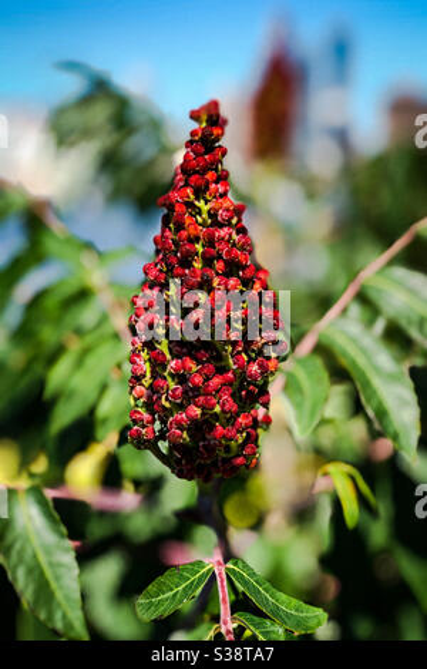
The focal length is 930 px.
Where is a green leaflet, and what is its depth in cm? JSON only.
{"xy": [377, 382], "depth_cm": 40.4}
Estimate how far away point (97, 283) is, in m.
0.52
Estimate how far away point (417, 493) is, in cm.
47.7
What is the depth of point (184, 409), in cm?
37.0
